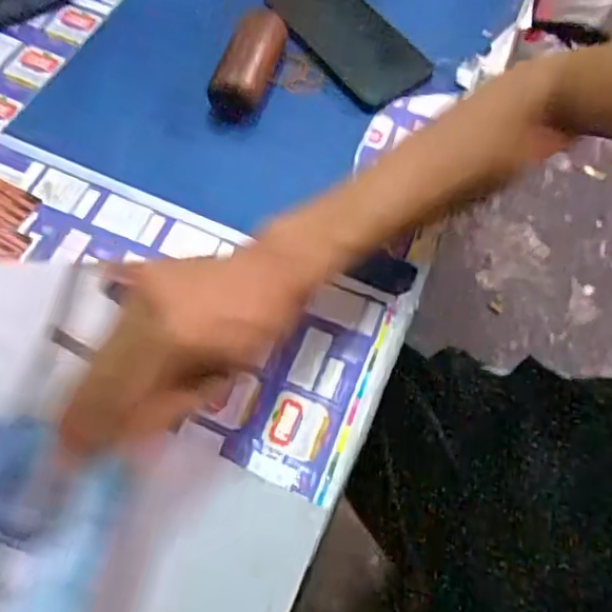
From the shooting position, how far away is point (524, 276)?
1.30m

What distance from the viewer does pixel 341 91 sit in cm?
51.7

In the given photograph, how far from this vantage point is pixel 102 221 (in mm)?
470

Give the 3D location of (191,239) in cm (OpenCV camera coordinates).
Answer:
(-8.5, -5.3, 46.7)

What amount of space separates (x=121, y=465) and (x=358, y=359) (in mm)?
169

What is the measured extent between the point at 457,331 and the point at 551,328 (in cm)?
18.8

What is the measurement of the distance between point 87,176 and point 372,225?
0.25 meters

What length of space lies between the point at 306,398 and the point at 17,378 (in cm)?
18.0

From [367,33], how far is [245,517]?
398 millimetres

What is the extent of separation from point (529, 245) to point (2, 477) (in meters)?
1.16

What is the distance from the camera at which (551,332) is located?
1292mm

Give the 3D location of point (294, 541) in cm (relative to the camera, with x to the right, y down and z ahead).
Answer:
(-0.6, 13.0, 39.5)

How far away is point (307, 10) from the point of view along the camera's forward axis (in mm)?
528

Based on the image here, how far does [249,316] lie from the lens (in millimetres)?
332

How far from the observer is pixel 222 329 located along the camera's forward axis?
32.2 cm

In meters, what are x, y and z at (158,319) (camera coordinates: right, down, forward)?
(-0.072, 0.003, 0.312)

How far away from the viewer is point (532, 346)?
1295 millimetres

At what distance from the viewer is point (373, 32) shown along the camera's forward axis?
20.71 inches
